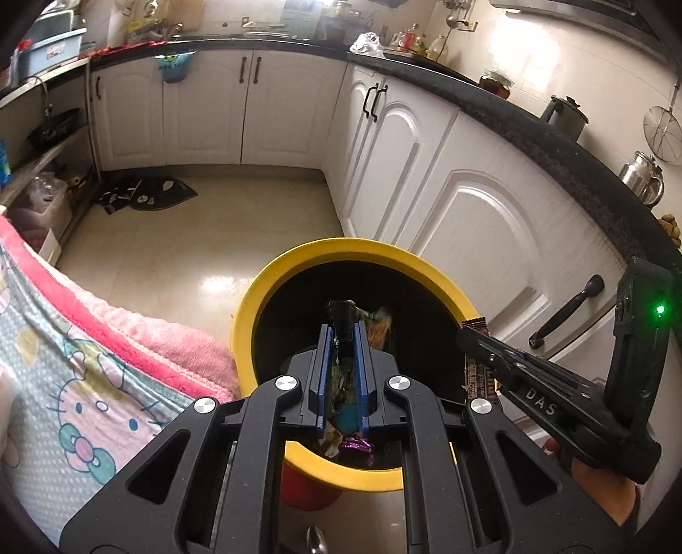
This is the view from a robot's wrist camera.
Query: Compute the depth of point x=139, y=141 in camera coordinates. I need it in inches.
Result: It's 34.8 inches away.
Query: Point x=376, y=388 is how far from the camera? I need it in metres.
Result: Roughly 0.077 metres.
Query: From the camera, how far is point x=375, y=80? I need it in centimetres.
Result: About 67.7 centimetres.
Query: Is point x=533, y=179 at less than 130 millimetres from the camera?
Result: No.
